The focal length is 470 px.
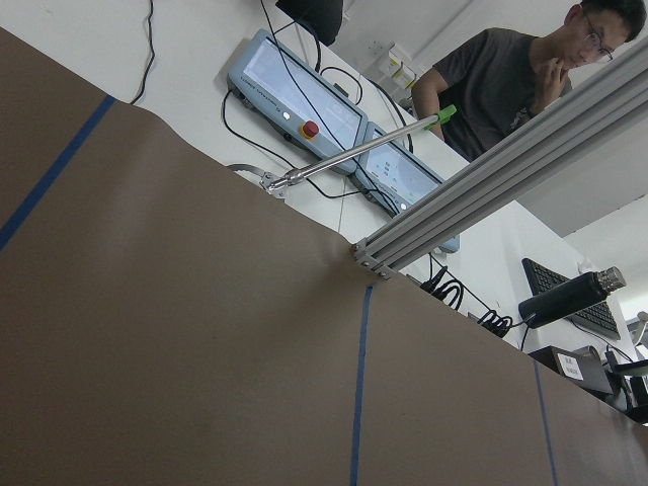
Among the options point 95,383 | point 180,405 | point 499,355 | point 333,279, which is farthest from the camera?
point 499,355

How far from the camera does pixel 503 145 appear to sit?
0.505 m

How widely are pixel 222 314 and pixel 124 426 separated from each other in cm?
14.4

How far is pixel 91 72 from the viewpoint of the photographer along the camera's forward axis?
0.671 m

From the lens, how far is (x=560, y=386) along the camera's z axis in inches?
34.14

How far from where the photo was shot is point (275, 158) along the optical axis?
840 mm

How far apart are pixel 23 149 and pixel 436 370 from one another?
0.563m

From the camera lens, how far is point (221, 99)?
0.821 m

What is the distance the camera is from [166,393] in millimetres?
416

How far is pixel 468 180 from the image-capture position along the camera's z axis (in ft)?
1.756

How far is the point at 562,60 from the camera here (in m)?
1.509

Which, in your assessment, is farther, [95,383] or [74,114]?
[74,114]

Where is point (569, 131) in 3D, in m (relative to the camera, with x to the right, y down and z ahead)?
(0.242, -0.113, 0.465)

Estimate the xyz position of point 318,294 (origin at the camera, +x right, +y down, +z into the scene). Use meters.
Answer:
(-0.008, 0.061, 0.593)

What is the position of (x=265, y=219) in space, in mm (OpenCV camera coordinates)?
(-75, -34, 598)

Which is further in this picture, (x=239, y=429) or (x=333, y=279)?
(x=333, y=279)

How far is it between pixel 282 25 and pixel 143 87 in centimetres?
48.7

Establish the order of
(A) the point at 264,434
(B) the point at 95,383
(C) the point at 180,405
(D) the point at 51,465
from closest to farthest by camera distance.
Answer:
(D) the point at 51,465
(B) the point at 95,383
(C) the point at 180,405
(A) the point at 264,434

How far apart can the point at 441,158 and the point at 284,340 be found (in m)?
0.905

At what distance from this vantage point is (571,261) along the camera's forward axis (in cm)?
151.8

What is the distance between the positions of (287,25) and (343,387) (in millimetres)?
880

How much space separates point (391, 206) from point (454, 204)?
0.377 meters

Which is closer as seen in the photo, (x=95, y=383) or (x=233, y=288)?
(x=95, y=383)
